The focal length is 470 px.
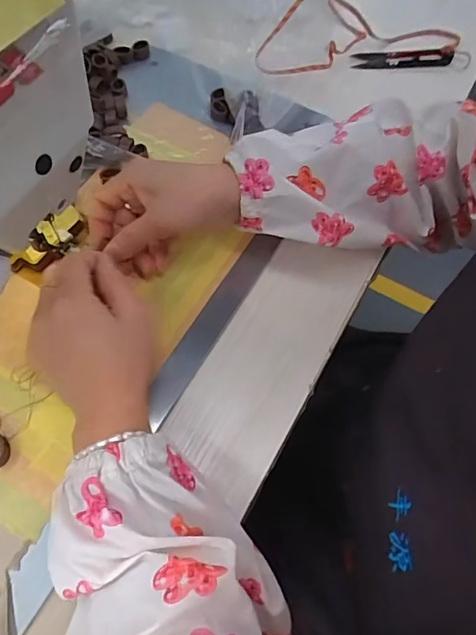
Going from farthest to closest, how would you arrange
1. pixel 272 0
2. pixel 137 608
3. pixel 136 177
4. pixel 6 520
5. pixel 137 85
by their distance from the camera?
pixel 272 0 → pixel 137 85 → pixel 136 177 → pixel 6 520 → pixel 137 608

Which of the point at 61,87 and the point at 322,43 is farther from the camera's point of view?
the point at 322,43

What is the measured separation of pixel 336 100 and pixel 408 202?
0.674ft

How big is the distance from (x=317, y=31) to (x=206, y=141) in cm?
20.6

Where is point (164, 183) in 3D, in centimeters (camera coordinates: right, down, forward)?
(-5.2, -9.5, 33.2)

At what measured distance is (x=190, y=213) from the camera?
0.34 m

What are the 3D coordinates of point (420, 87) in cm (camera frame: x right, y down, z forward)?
(19.6, -24.8, 50.7)

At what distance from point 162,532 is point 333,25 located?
544 mm

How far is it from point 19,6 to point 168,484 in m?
0.23

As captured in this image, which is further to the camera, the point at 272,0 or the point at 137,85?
the point at 272,0

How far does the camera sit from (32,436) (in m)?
0.31

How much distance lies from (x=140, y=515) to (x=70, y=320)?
0.12 meters

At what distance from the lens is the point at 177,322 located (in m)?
0.35

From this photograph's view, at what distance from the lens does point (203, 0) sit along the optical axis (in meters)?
0.49

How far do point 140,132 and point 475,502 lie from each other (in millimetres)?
392

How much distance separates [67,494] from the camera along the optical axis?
9.86 inches

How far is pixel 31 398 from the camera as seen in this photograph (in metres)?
0.32

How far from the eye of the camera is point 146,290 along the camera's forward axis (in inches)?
14.29

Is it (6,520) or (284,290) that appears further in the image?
(284,290)

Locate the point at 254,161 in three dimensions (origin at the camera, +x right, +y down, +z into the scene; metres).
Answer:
(0.011, -0.106, 0.322)

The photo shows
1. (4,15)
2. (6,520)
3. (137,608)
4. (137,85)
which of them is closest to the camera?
(4,15)

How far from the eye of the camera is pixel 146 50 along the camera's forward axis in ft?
1.62

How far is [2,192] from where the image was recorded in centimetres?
22.3
